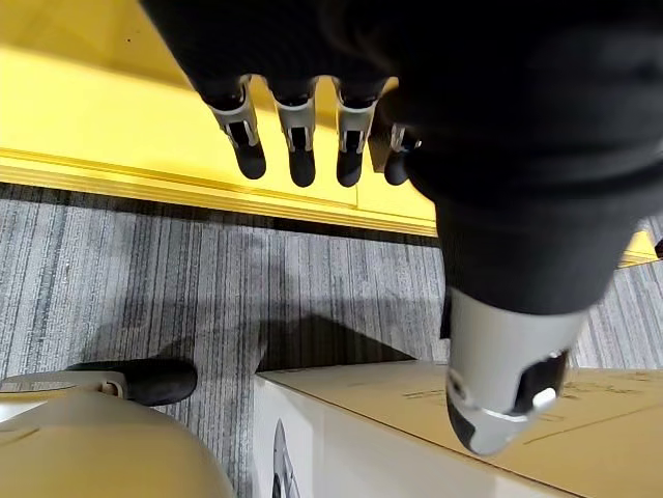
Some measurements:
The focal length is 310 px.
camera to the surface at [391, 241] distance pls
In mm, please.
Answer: 742
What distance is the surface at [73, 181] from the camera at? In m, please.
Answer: 0.368
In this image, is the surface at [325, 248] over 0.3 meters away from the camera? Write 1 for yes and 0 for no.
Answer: 1
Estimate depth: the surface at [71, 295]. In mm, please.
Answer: 485
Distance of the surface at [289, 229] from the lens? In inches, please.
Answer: 25.6
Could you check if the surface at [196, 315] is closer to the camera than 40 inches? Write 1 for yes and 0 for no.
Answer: 1
